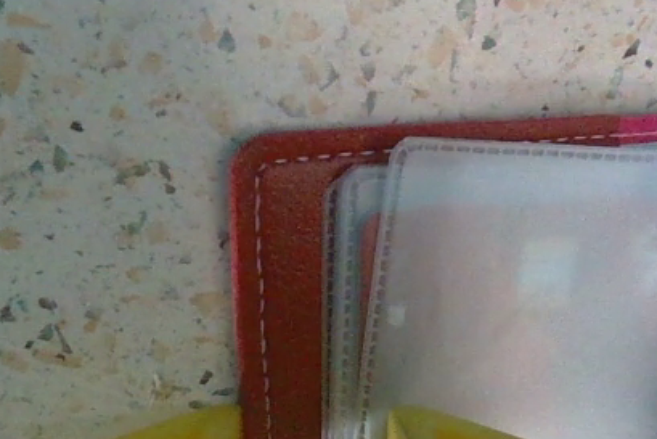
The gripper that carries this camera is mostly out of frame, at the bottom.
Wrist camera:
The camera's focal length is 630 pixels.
[request] sideways move needed to align with the red cover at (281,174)? Roughly is fine.
[reply] left 5 mm
[request] Report the distance the red cover lies ahead of the fingertips along the gripper's heading. Roughly is fine.
[reply] 6 mm
[request] I'm the arm. In my wrist camera, how far is the red cover above or below where I'm pointing?
a: down 40 mm
b: up 40 mm
[reply] b
